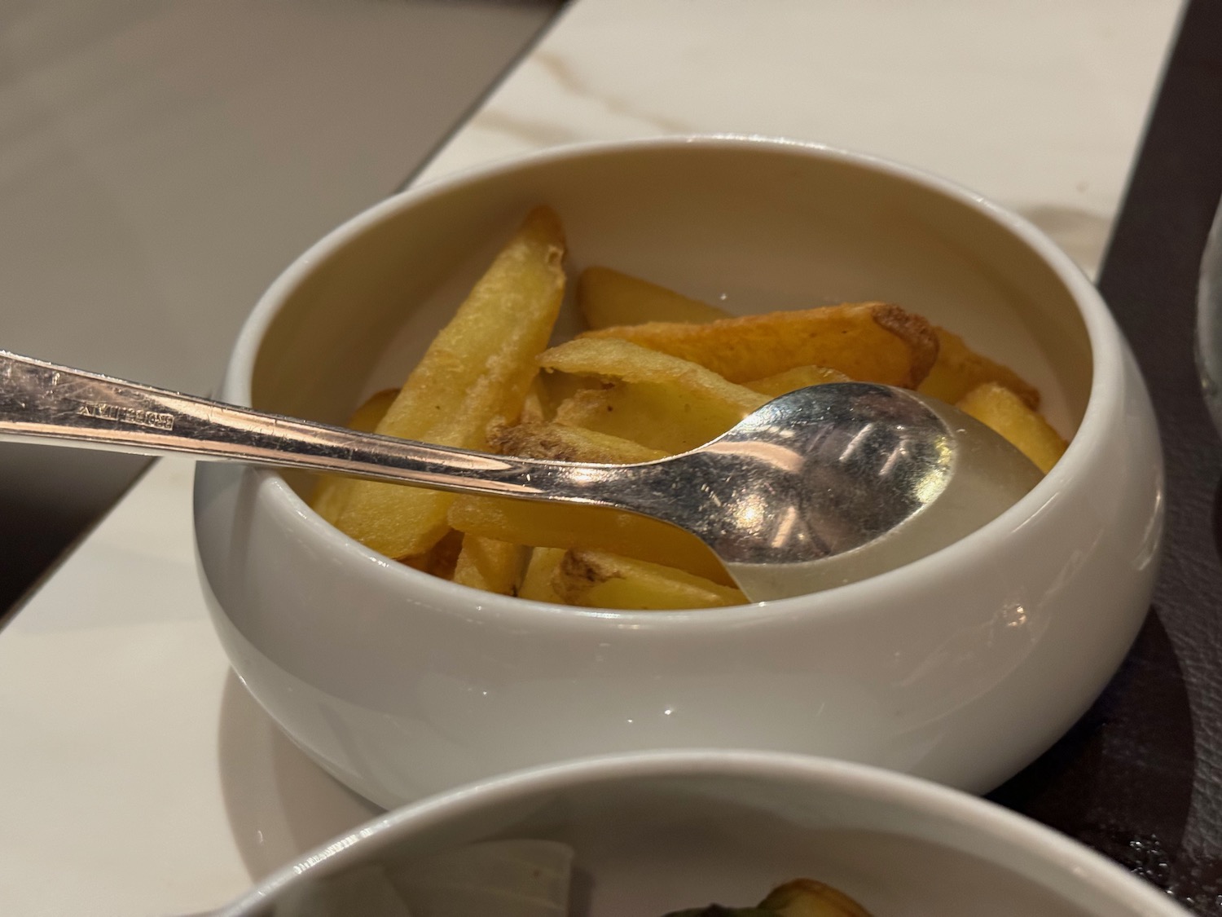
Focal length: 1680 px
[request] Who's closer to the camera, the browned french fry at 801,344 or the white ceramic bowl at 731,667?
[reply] the white ceramic bowl
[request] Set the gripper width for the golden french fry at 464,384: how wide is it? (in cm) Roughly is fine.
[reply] 2 centimeters
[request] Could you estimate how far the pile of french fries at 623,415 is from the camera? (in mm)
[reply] 286 millimeters
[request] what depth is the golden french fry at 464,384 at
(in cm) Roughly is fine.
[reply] 29 centimeters
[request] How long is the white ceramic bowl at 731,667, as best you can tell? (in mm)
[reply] 141 millimeters
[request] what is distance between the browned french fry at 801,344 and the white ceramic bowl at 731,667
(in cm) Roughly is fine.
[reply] 8 centimeters
